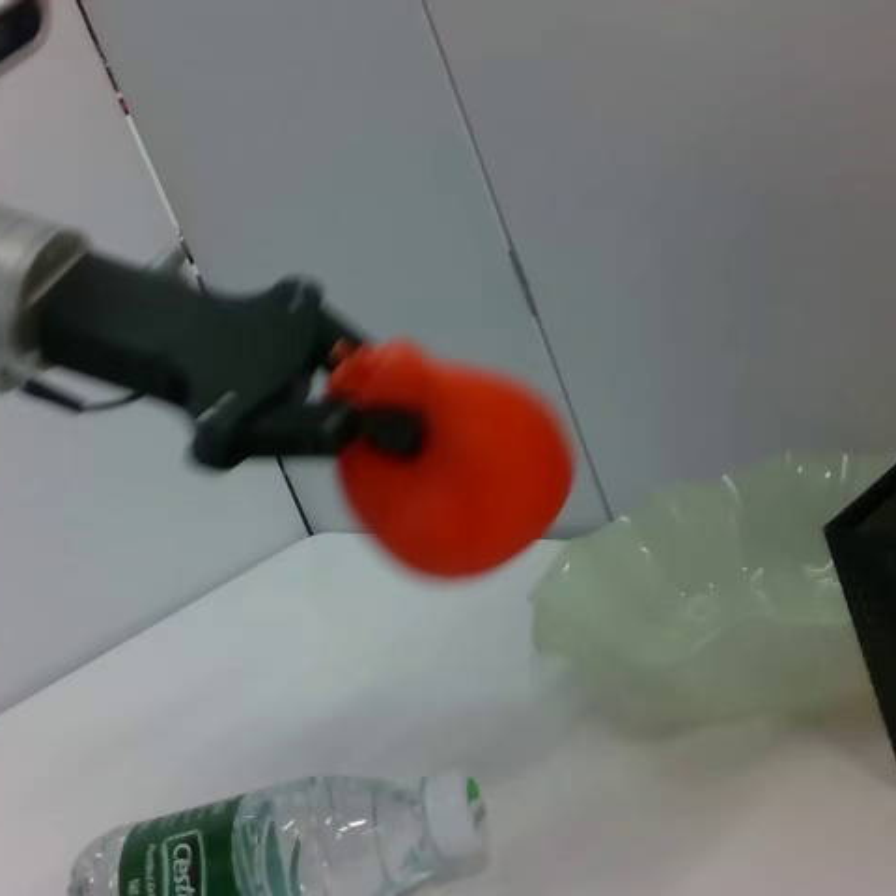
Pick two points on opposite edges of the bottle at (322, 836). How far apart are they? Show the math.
Actual span ≈ 17.2 cm
Opposite edges: (92, 843), (484, 832)
Apparent span = √((484 - 92)² + (843 - 832)²) = 392 px
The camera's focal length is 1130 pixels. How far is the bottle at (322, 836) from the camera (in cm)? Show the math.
Depth = focal length · actual span / apparent span = 1130 · 17.2 / 392 = 49.6 cm
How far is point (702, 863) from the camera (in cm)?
42.6
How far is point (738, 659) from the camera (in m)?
0.483
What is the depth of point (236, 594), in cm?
100.1
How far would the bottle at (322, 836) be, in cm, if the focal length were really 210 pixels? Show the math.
Depth = focal length · actual span / apparent span = 210 · 17.2 / 392 = 9.2 cm
